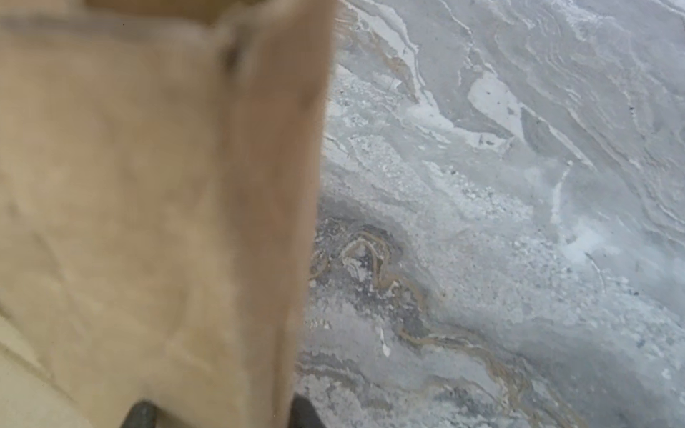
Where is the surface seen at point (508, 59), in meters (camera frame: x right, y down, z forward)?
(0.079, -0.075, 0.266)

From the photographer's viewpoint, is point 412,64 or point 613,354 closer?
point 613,354

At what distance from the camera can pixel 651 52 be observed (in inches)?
10.66

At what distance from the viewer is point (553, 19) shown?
10.89 inches

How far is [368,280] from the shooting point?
22.0 centimetres

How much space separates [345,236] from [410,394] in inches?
2.47

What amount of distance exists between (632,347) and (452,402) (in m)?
0.069

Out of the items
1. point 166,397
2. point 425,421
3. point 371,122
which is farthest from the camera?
point 371,122

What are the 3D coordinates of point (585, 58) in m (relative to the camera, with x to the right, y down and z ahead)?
(0.114, -0.074, 0.268)

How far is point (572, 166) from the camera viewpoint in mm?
246

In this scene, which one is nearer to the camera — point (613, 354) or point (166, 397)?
point (166, 397)

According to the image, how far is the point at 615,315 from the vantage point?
223 mm

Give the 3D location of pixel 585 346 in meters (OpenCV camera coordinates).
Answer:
(0.086, 0.044, 0.218)

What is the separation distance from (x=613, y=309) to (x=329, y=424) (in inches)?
4.62

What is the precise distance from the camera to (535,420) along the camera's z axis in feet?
0.678

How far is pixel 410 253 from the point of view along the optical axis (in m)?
0.226

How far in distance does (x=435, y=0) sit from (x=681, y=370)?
18.6cm

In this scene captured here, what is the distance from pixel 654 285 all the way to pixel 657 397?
0.128 ft

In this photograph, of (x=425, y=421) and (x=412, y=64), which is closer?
(x=425, y=421)

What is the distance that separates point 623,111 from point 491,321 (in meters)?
0.116

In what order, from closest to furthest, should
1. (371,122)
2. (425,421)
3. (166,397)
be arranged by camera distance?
(166,397), (425,421), (371,122)

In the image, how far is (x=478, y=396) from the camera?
0.208 metres

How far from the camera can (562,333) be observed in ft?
0.717
